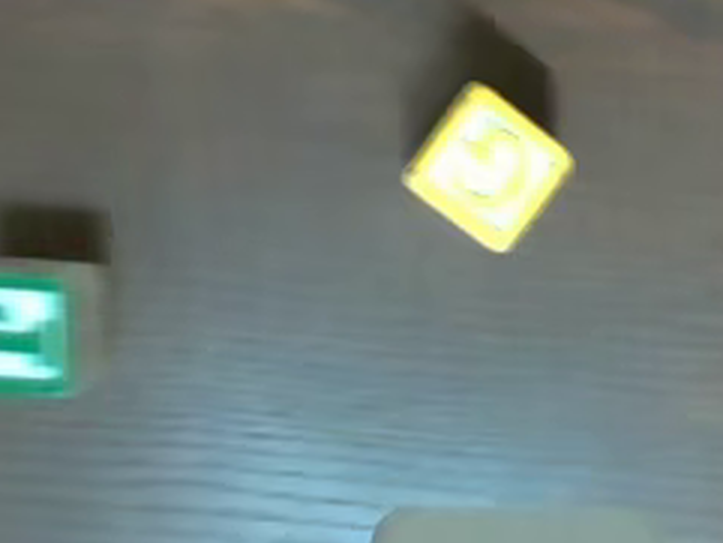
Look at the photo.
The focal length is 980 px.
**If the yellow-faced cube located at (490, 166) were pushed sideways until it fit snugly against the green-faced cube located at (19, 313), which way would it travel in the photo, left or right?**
left

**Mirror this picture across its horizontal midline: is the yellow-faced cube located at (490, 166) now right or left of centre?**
right

